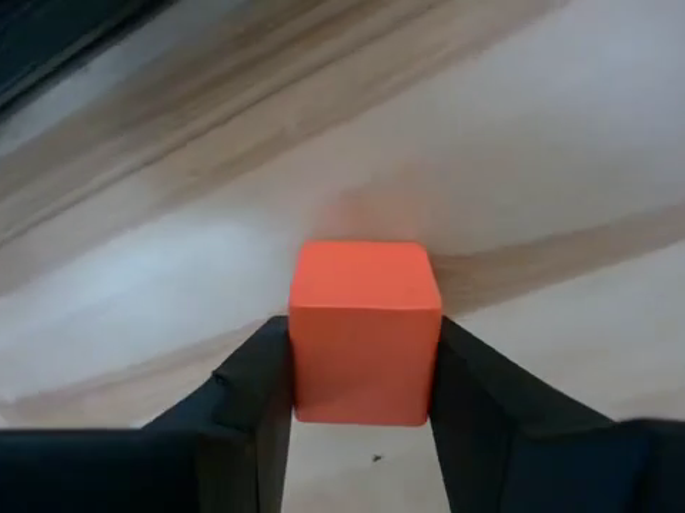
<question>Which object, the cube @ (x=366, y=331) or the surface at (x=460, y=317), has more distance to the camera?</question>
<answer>the surface at (x=460, y=317)</answer>
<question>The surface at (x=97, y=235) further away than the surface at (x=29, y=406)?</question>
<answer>no</answer>
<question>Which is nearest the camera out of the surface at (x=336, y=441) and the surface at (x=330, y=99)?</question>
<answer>the surface at (x=330, y=99)</answer>
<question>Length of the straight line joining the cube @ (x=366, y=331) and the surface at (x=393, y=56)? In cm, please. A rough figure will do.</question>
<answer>around 6 centimeters</answer>
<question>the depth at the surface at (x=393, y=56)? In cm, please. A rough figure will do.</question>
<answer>around 10 centimeters</answer>
